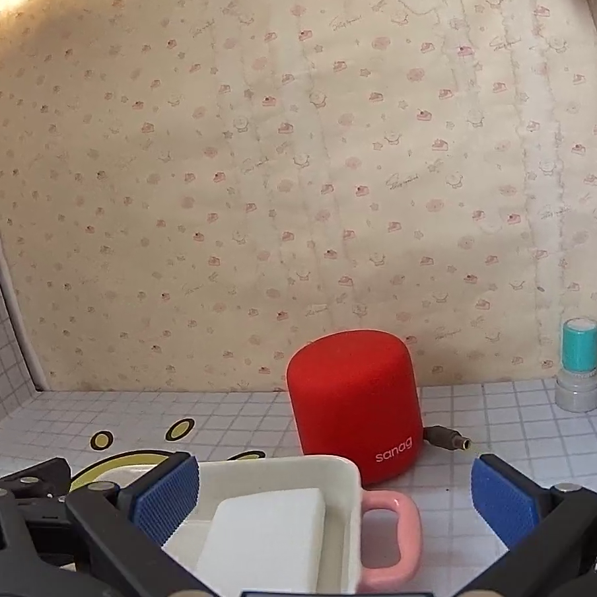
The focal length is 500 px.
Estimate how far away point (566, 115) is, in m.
0.282
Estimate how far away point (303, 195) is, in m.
0.349
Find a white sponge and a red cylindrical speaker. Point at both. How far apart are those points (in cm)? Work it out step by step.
White sponge: at (265, 539), depth ≈ 22.3 cm
Red cylindrical speaker: at (353, 392), depth ≈ 26.7 cm
Offset in the image plane ≈ 8.0 cm
Depth offset = 26.7 - 22.3 = 4.4 cm
Distance = √(offset in the image plane² + depth offset²) = √(8.0² + 4.4²) = 9.1 cm
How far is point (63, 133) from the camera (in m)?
0.355
